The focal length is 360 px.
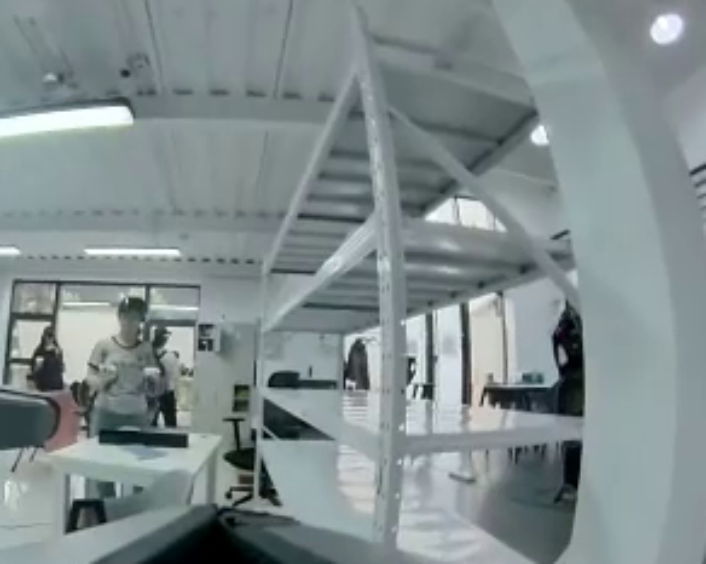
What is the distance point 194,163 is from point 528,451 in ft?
15.147

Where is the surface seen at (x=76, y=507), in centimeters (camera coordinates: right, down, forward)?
(-91.3, 80.3, 87.3)

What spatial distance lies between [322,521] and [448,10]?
239.6 centimetres

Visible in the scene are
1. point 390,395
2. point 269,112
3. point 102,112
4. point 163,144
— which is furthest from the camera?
point 163,144

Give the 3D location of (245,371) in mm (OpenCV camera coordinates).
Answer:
(-1434, 1237, 4774)

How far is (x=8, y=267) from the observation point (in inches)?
134.46

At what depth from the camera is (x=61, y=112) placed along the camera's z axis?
1.496 m

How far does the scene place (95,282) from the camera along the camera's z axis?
155.22 inches

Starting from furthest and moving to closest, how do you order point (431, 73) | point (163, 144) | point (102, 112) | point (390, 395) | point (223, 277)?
point (223, 277) → point (163, 144) → point (102, 112) → point (431, 73) → point (390, 395)

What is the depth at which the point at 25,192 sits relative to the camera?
2715 mm

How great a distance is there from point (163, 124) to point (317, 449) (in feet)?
7.772

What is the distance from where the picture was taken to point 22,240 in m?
3.306

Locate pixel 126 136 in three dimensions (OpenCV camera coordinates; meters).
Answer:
(-1.655, -1.193, 2.374)

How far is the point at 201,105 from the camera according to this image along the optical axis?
82.91 inches

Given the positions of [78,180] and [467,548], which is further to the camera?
[78,180]

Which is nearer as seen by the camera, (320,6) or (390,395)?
(390,395)

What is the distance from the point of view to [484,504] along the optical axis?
2.405m

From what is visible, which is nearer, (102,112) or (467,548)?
(467,548)

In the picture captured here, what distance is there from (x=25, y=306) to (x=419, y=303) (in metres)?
4.877

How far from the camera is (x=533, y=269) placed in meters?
1.117

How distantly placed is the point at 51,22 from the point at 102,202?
235.1 centimetres

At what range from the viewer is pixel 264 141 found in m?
2.754

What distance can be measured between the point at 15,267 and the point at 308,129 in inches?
169.97
